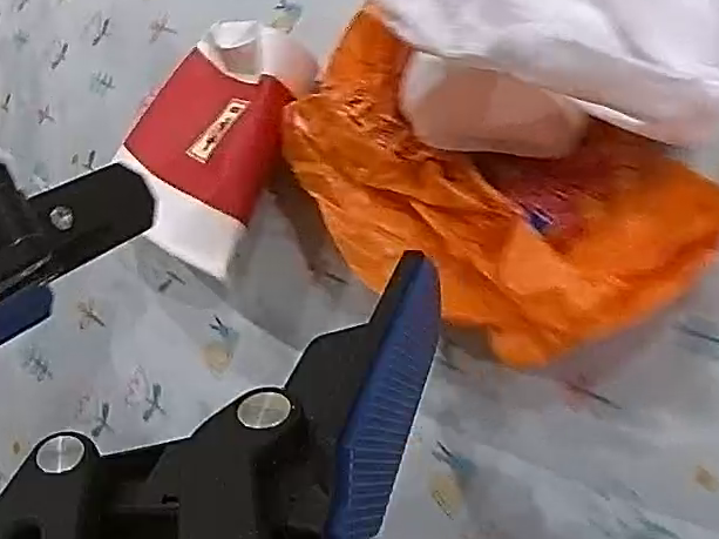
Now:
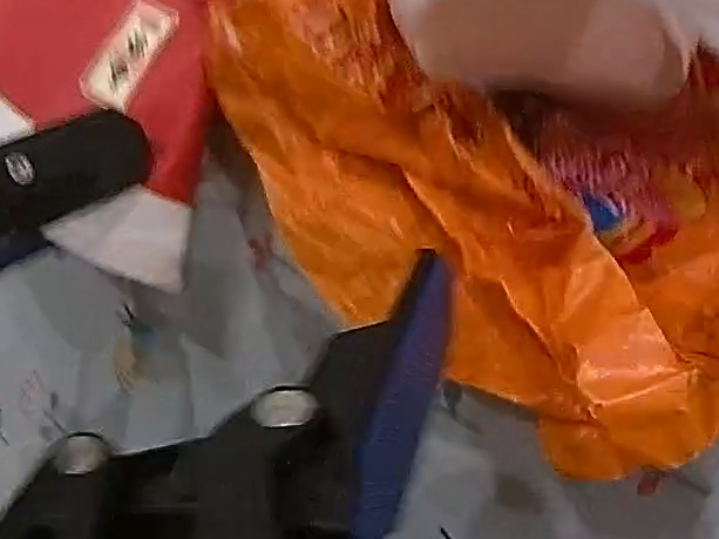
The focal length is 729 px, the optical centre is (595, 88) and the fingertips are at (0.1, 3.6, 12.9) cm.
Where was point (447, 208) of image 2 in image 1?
[439, 221]
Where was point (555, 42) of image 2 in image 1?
[498, 121]
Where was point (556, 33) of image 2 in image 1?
[499, 115]
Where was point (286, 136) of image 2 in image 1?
[336, 183]
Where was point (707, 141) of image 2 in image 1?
[602, 174]
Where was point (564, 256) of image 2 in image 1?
[510, 241]
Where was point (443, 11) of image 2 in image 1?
[430, 105]
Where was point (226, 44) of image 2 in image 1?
[295, 127]
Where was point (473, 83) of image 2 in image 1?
[449, 148]
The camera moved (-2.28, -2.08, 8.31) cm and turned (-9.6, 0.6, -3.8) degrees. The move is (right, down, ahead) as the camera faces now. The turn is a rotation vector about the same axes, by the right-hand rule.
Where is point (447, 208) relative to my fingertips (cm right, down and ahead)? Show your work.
Same point in image 1: (439, 221)
Lens distortion: small
With the camera's turn undone = (439, 221) rotated by (9.6, -0.6, 3.8) degrees = (429, 87)
Disparity in y = 87 - 208 = -121 px
Pixels from centre = 87 - 88 = -1 px
Depth = (focal length * move down - pixels from centre * move ahead) / disparity = (729 * (-2.08) - (-1) * 8.31) / (-121) = (-1516.32 - (-8.31)) / (-121) = -1508.01 / (-121) = 12.5 cm
Right of the camera = (x - centre x) * depth / focal length = (447 - 595) * 12.5 / 729 = -2.5 cm
Down from the camera = (y - centre y) * depth / focal length = (208 - 88) * 12.5 / 729 = 2.1 cm
Offset = (right, down, depth) - fingertips = (-2.5, 2.1, 12.5) - (0.1, 3.6, 12.9) = (-2.6, -1.5, -0.4) cm
Between the fingers? maybe
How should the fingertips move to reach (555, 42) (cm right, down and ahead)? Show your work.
Same point in image 1: (498, 121)
Lens distortion: small
With the camera's turn undone = (498, 121) rotated by (9.6, -0.6, 3.8) degrees = (492, -8)
Disparity in x = 492 - 555 = -63 px
Pixels from centre = 492 - 595 = -103 px
Depth = (focal length * move right - pixels from centre * move ahead) / disparity = (729 * (-2.28) - (-103) * 8.31) / (-63) = (-1662.12 - (-855.93)) / (-63) = -806.19 / (-63) = 12.8 cm
Right of the camera = (x - centre x) * depth / focal length = (555 - 595) * 12.8 / 729 = -0.7 cm
Down from the camera = (y - centre y) * depth / focal length = (42 - 88) * 12.8 / 729 = -0.8 cm
Offset = (right, down, depth) - fingertips = (-0.7, -0.8, 12.8) - (0.1, 3.6, 12.9) = (-0.8, -4.4, -0.1) cm
Between the fingers? no
